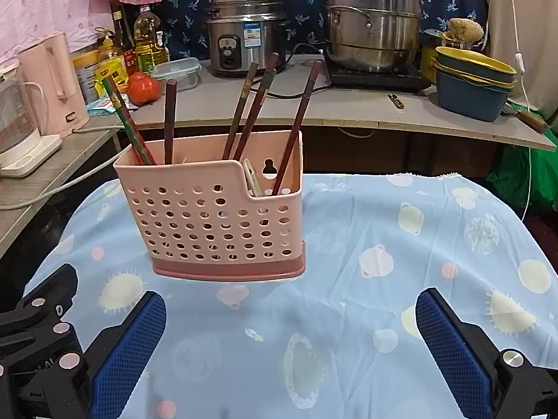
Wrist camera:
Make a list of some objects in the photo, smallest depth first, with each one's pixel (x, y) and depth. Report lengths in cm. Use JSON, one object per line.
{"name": "wooden chopstick", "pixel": [171, 84], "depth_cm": 19.6}
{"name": "wooden chopstick", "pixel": [265, 83], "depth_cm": 28.1}
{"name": "pink plastic utensil basket", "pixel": [196, 216], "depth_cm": 29.1}
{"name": "blue plastic basin", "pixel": [485, 103], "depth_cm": 60.2}
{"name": "red tomato", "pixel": [142, 89], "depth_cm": 72.1}
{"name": "clear plastic container", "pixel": [186, 71], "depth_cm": 77.5}
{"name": "cooking oil bottle", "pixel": [150, 51], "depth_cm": 86.1}

